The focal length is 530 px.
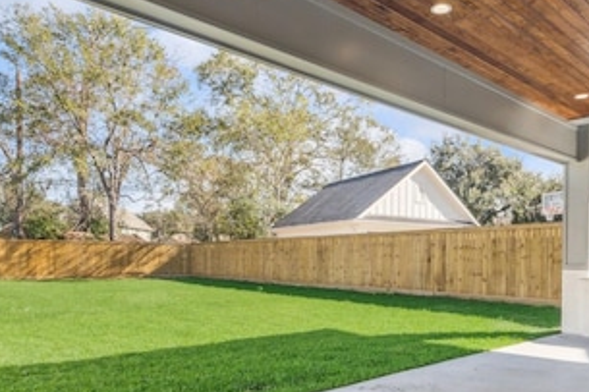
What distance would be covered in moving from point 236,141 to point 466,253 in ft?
41.9

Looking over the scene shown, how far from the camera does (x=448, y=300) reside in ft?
32.1

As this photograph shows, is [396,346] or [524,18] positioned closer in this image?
[524,18]

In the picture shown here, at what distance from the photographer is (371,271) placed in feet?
39.4

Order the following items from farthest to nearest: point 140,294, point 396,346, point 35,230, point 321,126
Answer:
point 321,126, point 35,230, point 140,294, point 396,346

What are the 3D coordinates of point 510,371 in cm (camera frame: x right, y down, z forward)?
(183, 148, 413)

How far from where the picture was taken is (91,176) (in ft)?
67.2

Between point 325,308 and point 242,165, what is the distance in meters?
12.9

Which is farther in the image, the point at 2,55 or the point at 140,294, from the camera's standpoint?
the point at 2,55

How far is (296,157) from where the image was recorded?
22440 millimetres

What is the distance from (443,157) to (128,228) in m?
15.5

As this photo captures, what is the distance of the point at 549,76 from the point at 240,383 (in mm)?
3860

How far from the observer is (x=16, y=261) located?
17401 millimetres

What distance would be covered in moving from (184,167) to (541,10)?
57.7ft

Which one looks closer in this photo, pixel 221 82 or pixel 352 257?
pixel 352 257

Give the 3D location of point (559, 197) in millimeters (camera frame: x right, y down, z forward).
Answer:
(4424, 34, 8376)

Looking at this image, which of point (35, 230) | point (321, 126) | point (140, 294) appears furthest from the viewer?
point (321, 126)

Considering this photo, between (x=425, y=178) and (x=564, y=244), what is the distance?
10.9 m

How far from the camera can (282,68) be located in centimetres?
381

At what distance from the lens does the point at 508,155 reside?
21.4 meters

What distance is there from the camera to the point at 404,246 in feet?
36.8

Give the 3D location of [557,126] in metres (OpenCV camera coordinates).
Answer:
(3.20, -0.83, 6.20)

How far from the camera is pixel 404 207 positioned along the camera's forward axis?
54.4 ft
